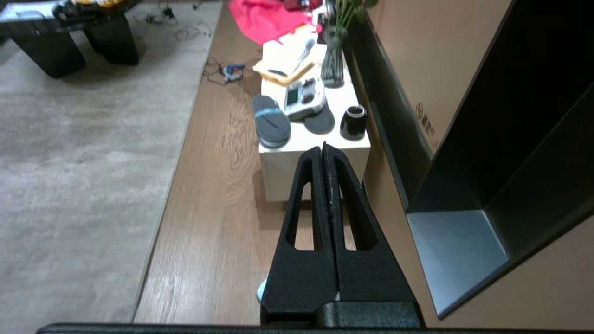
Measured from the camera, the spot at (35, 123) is 65.2 inches away.
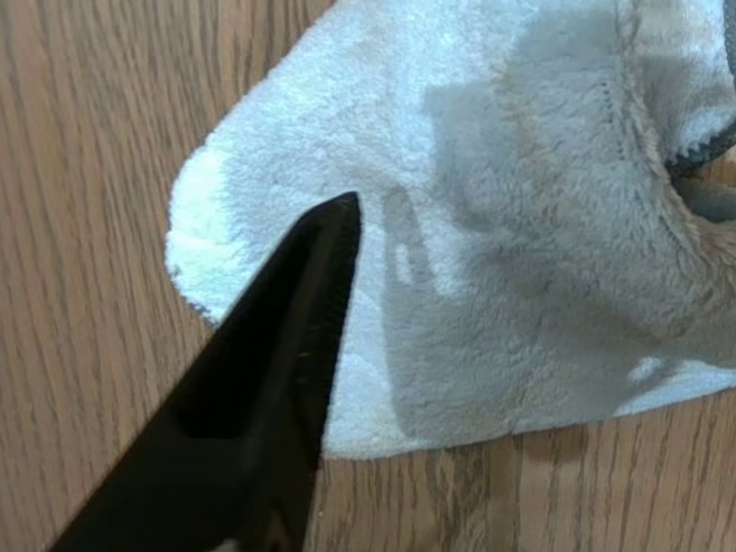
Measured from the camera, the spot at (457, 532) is 10.5 inches away.
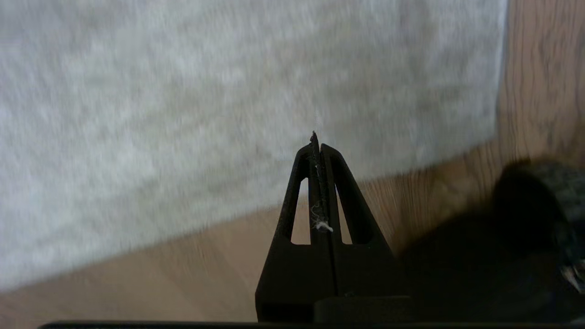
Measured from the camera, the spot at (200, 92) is 14.1 inches away.
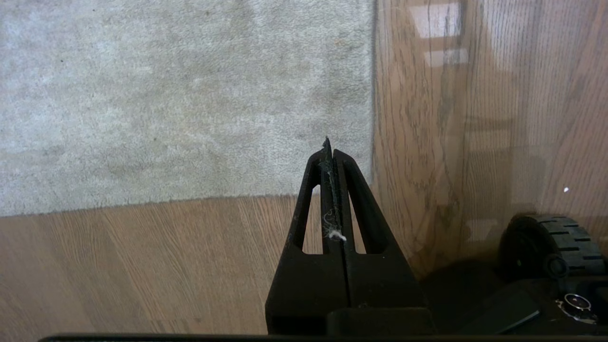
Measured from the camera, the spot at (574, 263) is 15.5 inches away.
